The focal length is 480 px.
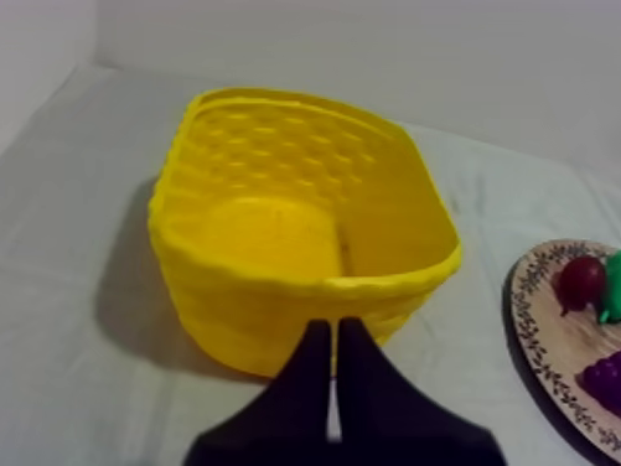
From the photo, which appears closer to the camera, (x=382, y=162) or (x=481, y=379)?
(x=481, y=379)

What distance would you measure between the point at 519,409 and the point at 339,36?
53.0 cm

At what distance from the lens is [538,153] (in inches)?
28.04

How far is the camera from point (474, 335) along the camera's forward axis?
390 mm

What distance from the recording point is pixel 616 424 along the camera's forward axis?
1.049ft

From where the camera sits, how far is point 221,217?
0.431 m

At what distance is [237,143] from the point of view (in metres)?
0.424

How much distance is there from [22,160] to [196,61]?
1.024ft

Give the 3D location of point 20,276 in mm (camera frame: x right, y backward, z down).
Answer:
(-235, -336, 35)

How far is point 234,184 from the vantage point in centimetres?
44.4

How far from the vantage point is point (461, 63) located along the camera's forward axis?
0.645 meters

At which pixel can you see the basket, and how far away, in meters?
[300, 242], 0.435 meters

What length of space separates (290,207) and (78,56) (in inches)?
16.86

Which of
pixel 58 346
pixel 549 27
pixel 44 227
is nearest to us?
pixel 58 346

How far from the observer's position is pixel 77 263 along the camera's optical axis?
1.188 feet

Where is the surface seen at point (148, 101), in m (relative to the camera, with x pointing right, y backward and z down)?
(-0.218, -0.600, -0.177)

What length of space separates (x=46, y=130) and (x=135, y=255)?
0.833 feet

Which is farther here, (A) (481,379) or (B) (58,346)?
(A) (481,379)
